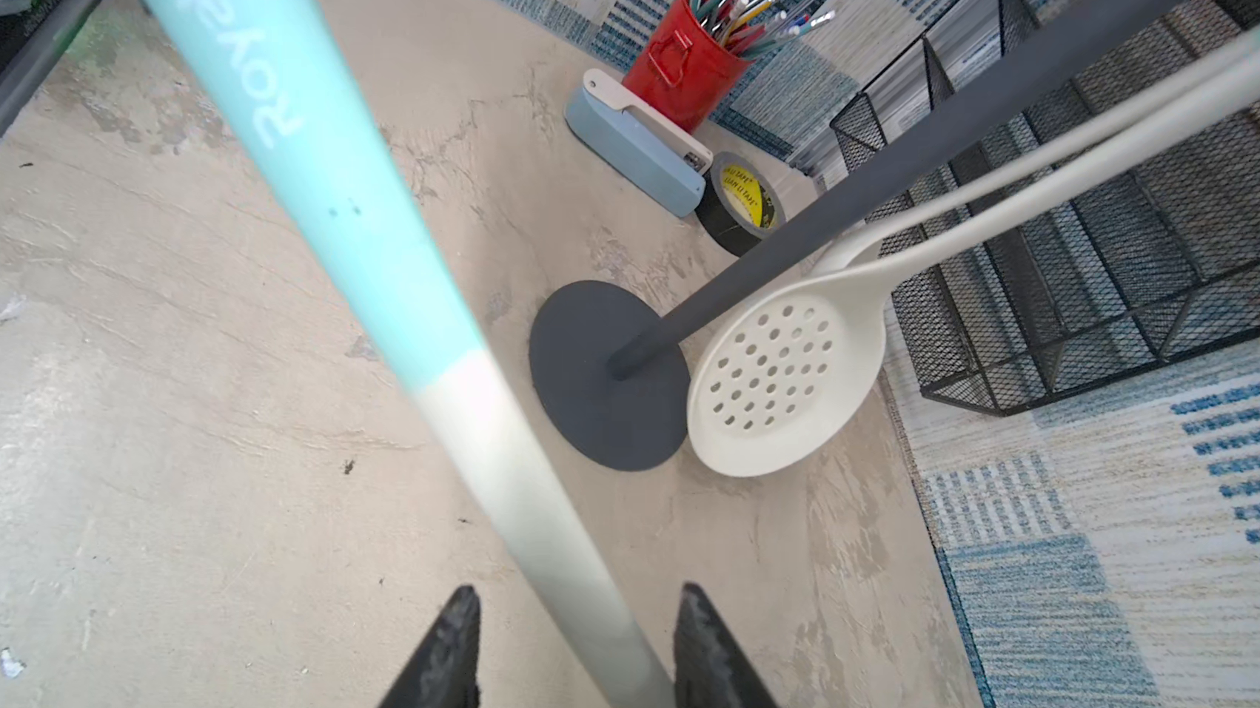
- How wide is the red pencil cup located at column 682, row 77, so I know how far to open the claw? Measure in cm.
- Approximately 8.5 cm
